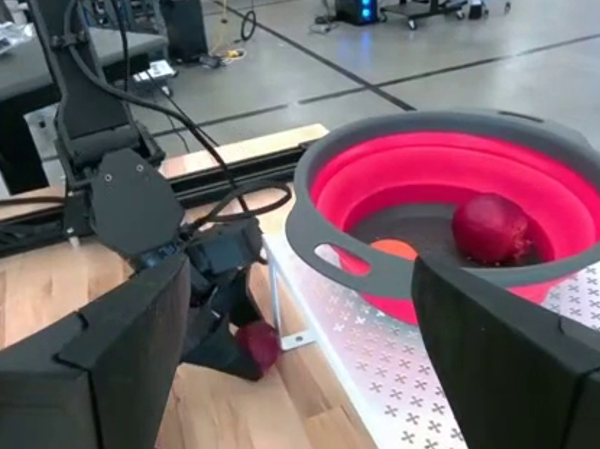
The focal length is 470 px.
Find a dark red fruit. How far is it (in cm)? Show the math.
Location: (255, 337)
Opposite edges: (246, 325), (275, 359)
Apparent size = sqrt((275 - 246)**2 + (359 - 325)**2) = 45 px
True size ~ 4.2 cm
Distance = focal length * true size / apparent size = 470 * 4.2 / 45 = 43.9 cm
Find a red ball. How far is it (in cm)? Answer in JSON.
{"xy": [490, 218], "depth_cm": 33.2}
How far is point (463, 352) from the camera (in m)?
0.084
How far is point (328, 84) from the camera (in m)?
3.464
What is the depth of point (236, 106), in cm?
330.3
